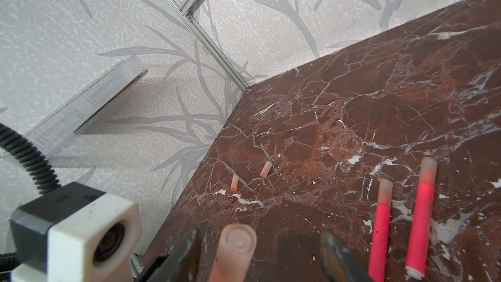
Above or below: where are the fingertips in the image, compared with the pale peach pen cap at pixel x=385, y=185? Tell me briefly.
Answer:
The fingertips appear below the pale peach pen cap at pixel x=385, y=185 in the image.
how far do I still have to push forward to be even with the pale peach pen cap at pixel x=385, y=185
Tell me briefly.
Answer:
Around 14.1 cm to go.
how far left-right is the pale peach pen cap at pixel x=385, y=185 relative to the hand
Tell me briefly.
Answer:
17.7 cm to the right, roughly.
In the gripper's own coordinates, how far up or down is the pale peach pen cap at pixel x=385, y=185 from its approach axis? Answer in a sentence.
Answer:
The gripper should go 10.0 cm down.
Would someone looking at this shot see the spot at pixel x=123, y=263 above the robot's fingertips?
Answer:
No.
